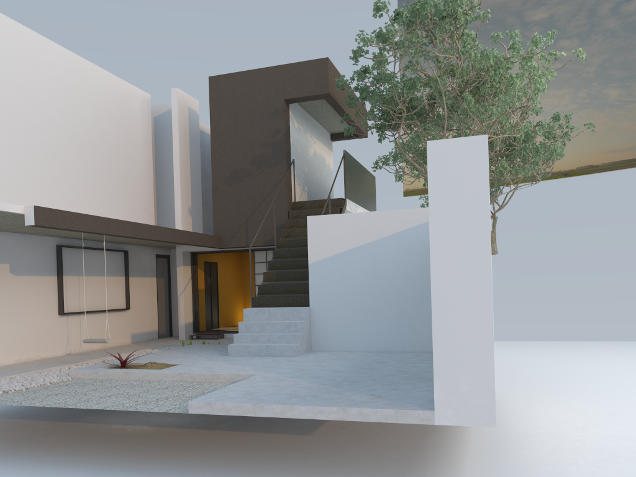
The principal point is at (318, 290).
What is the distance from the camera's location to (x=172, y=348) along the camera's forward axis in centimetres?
1017

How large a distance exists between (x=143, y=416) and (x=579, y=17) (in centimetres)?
2010

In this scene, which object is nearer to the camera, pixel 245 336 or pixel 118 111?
pixel 245 336

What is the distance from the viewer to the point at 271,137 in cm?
1159

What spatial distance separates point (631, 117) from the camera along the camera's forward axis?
18438 millimetres

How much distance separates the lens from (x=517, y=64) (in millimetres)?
20769

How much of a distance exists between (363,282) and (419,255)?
3.26ft

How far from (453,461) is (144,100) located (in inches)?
429

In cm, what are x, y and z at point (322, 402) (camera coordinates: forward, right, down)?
(503, 4, 103)

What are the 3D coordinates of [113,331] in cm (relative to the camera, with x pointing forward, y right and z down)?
(1152, -429, 86)

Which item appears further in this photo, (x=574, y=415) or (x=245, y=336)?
(x=245, y=336)

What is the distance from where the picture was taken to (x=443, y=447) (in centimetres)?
607

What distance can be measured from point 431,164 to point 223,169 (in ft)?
26.7

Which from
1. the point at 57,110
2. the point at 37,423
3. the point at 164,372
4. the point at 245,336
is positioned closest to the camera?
the point at 164,372

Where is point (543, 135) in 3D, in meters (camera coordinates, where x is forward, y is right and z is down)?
(15.69, 6.46, -4.42)

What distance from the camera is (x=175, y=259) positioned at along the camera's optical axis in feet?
44.7

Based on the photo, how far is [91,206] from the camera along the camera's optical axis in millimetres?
10983

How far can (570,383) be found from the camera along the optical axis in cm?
956

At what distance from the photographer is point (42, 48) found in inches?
389

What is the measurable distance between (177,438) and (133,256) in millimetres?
6460

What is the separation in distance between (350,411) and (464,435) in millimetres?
2352

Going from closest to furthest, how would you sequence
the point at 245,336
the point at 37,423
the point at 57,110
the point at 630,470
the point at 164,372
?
1. the point at 630,470
2. the point at 164,372
3. the point at 37,423
4. the point at 245,336
5. the point at 57,110

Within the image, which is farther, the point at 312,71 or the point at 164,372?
the point at 312,71
